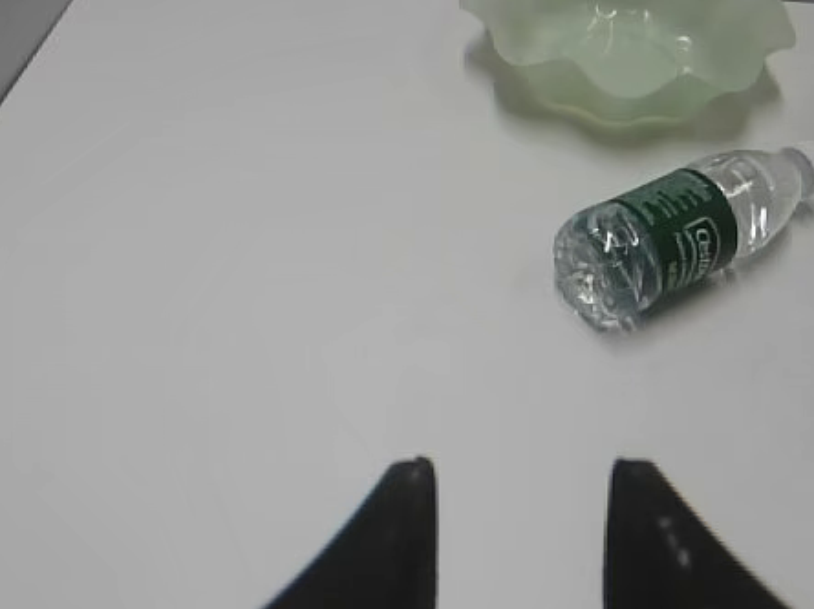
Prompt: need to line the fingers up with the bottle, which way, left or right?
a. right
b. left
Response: a. right

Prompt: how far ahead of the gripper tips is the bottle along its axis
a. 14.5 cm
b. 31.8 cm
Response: b. 31.8 cm

